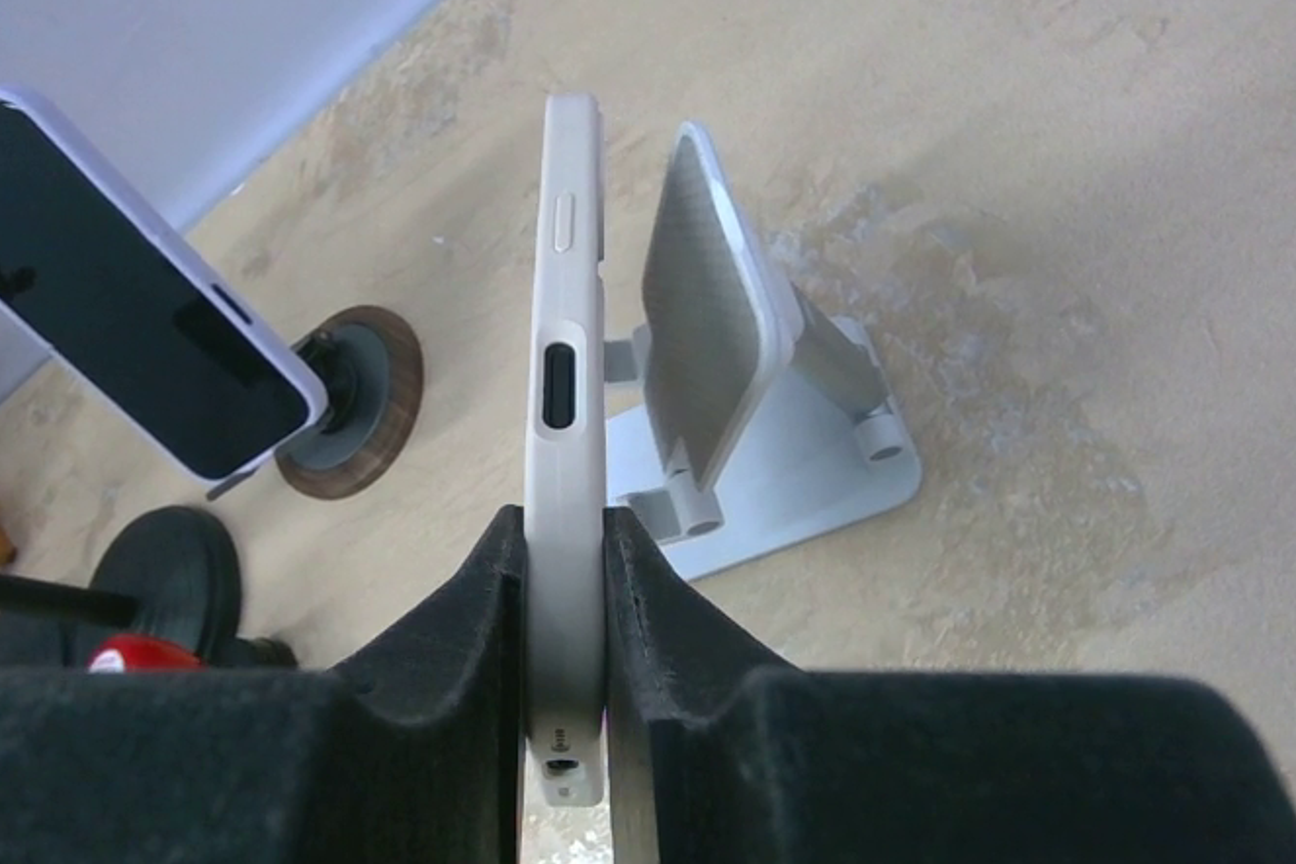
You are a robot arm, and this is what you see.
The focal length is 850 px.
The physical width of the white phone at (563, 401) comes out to 12 millimetres.
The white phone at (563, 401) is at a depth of 139 millimetres.
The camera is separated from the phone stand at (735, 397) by 175 millimetres.
